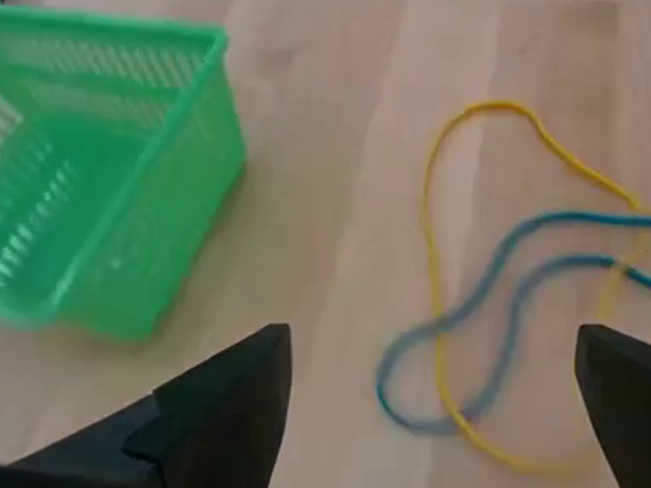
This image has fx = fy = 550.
How far sideways must you move the gripper to be aligned with the green basket at x=39, y=138?
0.178 meters to the left

Robot, how far up or down in your own frame do you need to shift to line up with the green basket at x=39, y=138?
0.022 meters up

Forward distance along the gripper's axis, fingertips to the green basket at x=39, y=138?
0.171 meters

